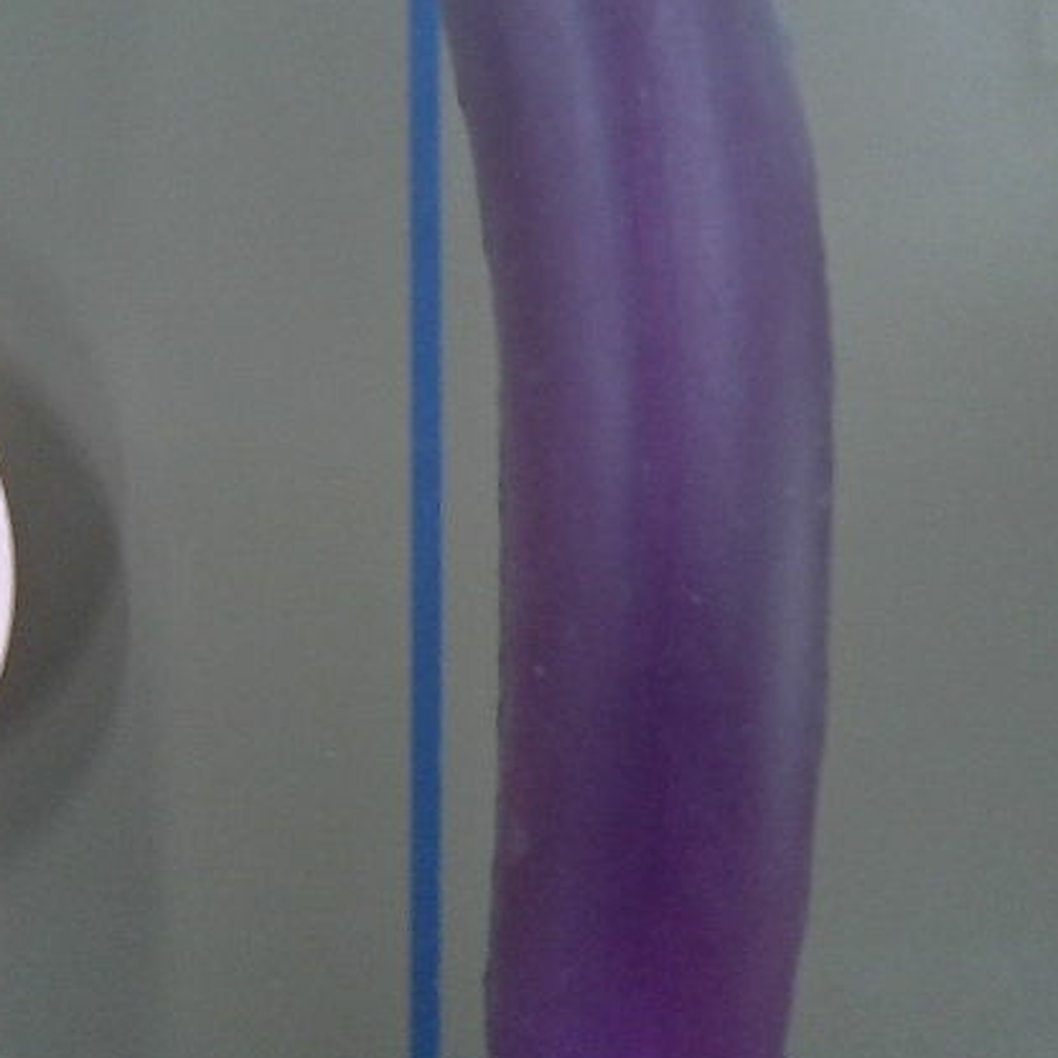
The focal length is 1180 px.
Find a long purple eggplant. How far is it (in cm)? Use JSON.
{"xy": [616, 36], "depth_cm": 7.5}
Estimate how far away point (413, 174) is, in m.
0.374
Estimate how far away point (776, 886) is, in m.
0.086
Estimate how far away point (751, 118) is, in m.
0.077
